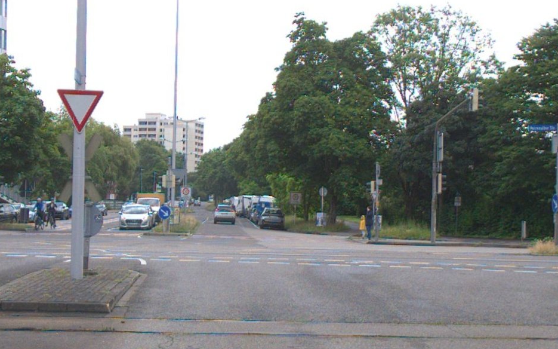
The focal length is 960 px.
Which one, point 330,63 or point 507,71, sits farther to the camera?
point 330,63

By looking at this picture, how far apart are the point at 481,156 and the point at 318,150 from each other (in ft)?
34.9

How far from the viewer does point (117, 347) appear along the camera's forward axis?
10149mm

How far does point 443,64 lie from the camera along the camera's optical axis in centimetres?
6497

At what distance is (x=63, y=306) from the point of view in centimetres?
1339

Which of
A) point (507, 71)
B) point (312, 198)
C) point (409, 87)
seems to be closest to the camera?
point (507, 71)

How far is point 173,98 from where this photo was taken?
52660mm

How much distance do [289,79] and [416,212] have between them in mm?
13819

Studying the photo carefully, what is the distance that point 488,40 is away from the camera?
6966cm

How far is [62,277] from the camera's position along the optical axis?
17173mm

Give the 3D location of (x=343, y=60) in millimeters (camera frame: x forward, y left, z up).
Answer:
(71037, -4654, 7928)

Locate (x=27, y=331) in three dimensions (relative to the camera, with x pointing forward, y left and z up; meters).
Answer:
(11.24, 2.99, -1.78)

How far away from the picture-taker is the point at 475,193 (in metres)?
67.1

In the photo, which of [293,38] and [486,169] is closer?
[486,169]

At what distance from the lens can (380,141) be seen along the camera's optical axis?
66589 millimetres

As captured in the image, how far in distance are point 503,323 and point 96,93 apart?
26.3 ft

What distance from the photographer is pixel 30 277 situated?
660 inches

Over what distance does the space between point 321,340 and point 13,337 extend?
3.52m

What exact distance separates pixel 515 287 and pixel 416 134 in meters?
44.0

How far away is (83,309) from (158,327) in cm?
185

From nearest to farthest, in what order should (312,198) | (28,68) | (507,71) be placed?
(28,68), (507,71), (312,198)

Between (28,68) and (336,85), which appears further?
(336,85)

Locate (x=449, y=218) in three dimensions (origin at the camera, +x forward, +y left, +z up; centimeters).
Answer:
(6433, -1116, -278)
